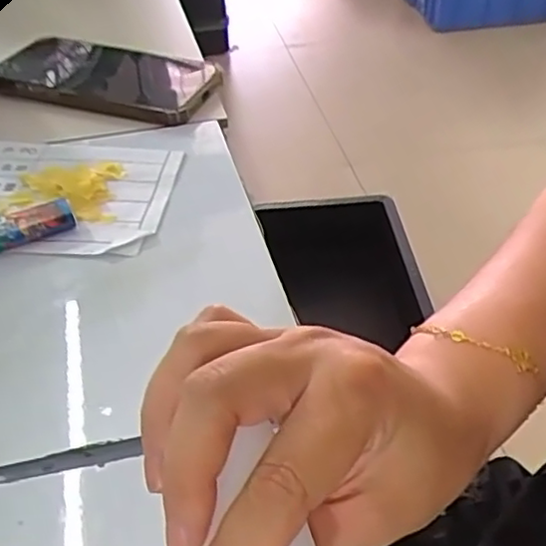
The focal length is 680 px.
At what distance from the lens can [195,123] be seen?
46.1cm

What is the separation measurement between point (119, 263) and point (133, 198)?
0.186 ft

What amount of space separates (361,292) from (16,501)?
1.229 m

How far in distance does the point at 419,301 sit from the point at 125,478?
1.303 metres

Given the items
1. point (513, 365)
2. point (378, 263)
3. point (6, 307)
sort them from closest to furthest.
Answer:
point (513, 365), point (6, 307), point (378, 263)

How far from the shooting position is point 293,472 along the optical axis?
0.546 ft

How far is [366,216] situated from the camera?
1339 millimetres

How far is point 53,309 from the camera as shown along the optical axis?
0.336 m

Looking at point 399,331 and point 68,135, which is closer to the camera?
point 68,135

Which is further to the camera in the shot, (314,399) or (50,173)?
(50,173)

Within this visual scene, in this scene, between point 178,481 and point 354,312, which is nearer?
point 178,481

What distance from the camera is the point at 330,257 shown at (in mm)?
1389

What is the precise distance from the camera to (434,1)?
2.442 metres

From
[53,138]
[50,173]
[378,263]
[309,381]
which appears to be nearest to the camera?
[309,381]

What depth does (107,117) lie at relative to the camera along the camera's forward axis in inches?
18.68

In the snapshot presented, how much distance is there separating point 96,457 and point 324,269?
115.4 centimetres

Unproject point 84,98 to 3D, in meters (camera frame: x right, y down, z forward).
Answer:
(-0.134, -0.124, 0.479)

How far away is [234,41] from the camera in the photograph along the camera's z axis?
2540 millimetres

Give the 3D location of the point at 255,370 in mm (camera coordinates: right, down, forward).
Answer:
(-5, 26, 179)

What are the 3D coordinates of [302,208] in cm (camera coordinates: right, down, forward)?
(5.8, -12.6, 132.3)

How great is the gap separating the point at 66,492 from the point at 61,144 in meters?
0.262

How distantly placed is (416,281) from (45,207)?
118.6 centimetres

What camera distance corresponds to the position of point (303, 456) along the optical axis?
0.169 m
